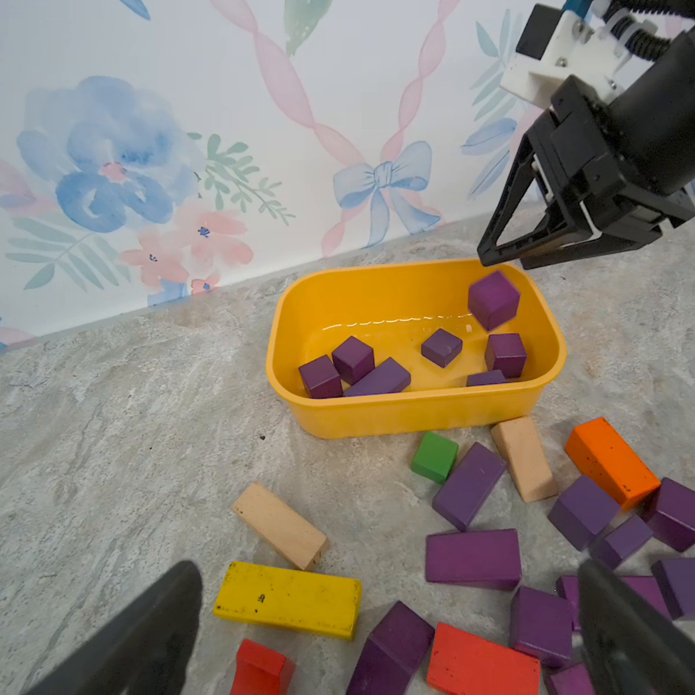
<question>Copying the photo's arrangement of the cube at 678,508 and the yellow bar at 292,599 onto a shelf, which side would the cube at 678,508 occupy, right or left?</question>
<answer>right</answer>
<question>If the arm was aimed at the cube at 678,508 but stopped at the yellow bar, on which side of its target did it miss, right or left?</question>
<answer>left</answer>
